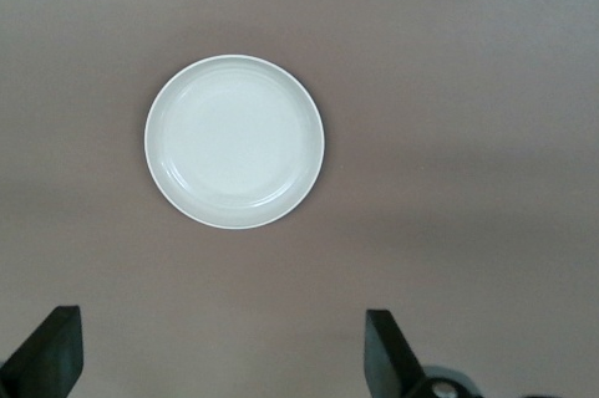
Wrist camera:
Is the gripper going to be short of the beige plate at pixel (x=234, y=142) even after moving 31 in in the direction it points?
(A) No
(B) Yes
A
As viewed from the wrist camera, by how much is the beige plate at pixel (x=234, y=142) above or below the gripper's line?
up by 0.7 in
